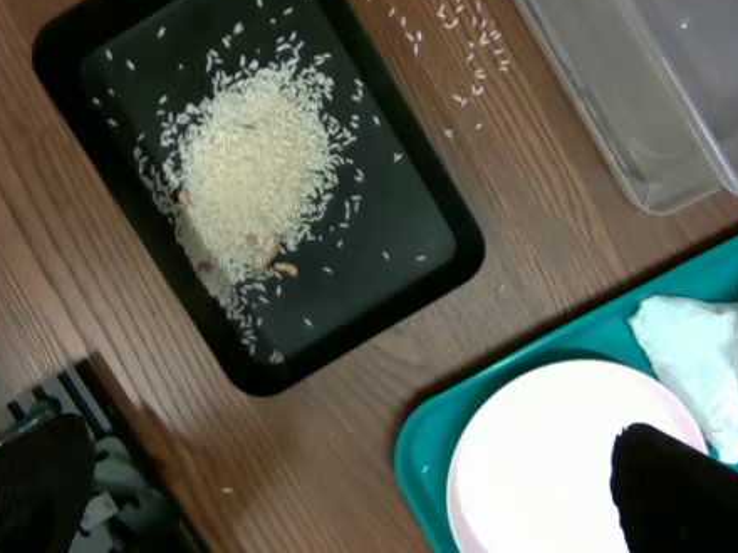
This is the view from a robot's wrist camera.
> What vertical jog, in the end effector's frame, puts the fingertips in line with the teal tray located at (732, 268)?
You'd move 0.11 meters down.
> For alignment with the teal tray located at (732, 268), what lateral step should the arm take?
It comes to 0.27 meters to the right.
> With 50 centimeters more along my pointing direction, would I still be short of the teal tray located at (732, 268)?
no
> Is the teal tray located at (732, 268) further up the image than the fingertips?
Yes.
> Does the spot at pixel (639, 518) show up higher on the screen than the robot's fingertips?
No.
